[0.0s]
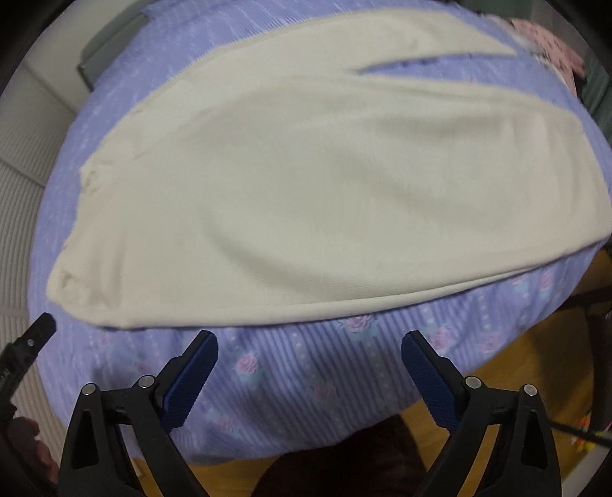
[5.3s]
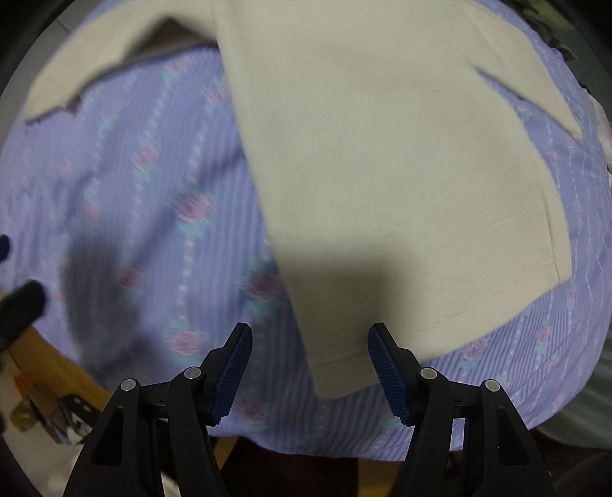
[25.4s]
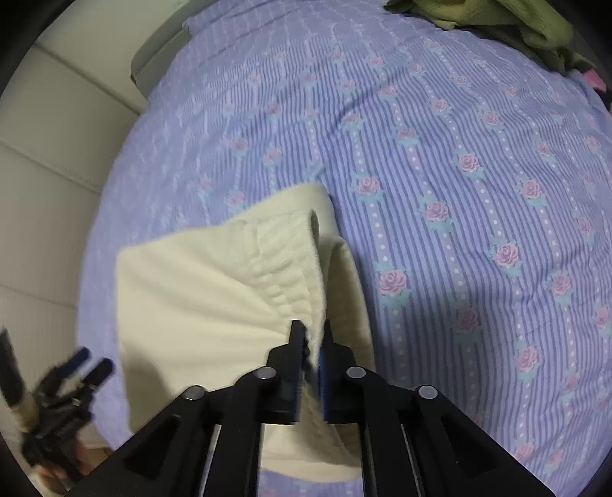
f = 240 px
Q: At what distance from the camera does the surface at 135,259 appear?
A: It's 22.0 cm away.
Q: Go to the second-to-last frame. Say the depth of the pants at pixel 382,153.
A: Approximately 10.6 cm.
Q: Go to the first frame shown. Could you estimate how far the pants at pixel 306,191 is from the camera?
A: Roughly 18.3 cm from the viewpoint.
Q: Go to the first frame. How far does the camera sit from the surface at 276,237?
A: Looks like 18.2 cm.
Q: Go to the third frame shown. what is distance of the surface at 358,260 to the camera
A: Roughly 17.9 cm.
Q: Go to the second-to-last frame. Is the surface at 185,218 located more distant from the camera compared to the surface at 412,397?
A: Yes
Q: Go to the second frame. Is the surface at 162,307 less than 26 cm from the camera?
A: Yes
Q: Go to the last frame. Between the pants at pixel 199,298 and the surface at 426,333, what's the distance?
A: The distance is about 18.0 cm.
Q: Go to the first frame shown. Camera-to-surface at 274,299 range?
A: About 17.4 cm.
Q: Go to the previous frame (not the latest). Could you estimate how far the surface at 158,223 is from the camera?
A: Depth: 11.3 cm.
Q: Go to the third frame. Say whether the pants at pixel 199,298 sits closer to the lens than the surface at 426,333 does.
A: No
